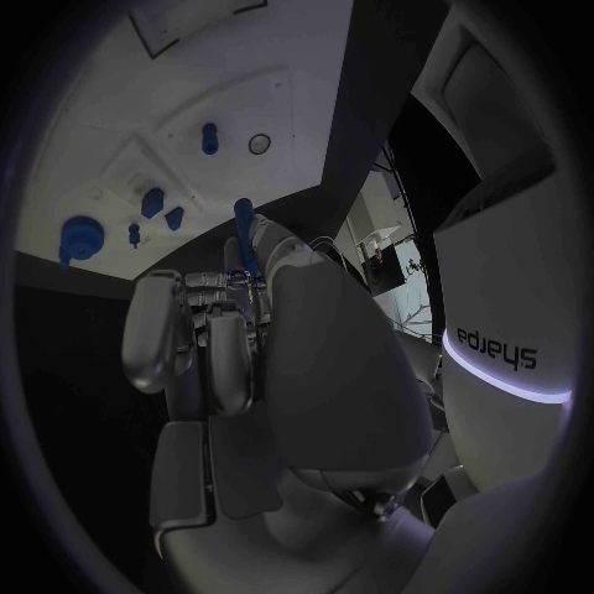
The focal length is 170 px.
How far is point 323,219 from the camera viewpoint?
1.233ft

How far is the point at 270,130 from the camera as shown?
128mm

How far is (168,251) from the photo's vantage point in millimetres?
234

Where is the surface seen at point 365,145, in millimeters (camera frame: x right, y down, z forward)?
(104, -175, 188)

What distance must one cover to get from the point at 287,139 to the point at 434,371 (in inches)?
20.35

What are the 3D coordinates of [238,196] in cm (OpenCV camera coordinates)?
(-7.4, -10.9, 20.1)

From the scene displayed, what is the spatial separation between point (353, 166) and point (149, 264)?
1.240 ft

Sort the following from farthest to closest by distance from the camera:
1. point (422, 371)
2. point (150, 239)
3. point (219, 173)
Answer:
point (422, 371)
point (150, 239)
point (219, 173)

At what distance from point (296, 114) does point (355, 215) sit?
148.2cm

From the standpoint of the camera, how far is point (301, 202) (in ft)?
0.915

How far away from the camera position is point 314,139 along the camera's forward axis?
0.160 meters

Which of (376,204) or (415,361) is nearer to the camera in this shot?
(415,361)

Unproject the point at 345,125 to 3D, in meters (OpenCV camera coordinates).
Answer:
(0.062, -0.162, 0.151)

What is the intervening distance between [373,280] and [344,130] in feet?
5.818

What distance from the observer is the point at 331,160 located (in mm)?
202

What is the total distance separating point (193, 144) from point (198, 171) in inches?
1.23

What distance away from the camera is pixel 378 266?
1651 mm

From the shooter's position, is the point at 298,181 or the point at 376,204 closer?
the point at 298,181

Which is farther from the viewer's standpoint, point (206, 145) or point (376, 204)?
point (376, 204)

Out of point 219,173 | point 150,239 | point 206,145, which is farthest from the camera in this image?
point 150,239

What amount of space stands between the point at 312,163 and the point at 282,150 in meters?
0.060

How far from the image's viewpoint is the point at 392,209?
1.481 m

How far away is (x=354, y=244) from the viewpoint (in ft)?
4.798
